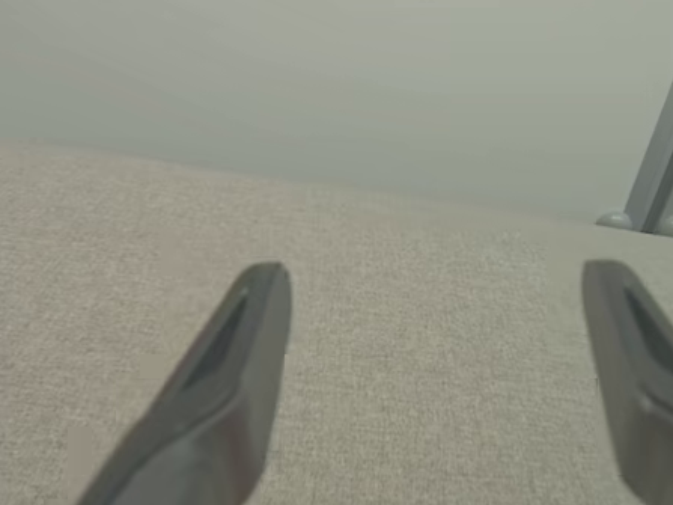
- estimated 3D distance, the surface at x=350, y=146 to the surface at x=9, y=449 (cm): 52.0
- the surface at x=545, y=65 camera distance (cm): 67.5
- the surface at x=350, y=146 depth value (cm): 73.1
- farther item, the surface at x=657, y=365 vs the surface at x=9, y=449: surface at x=9, y=449
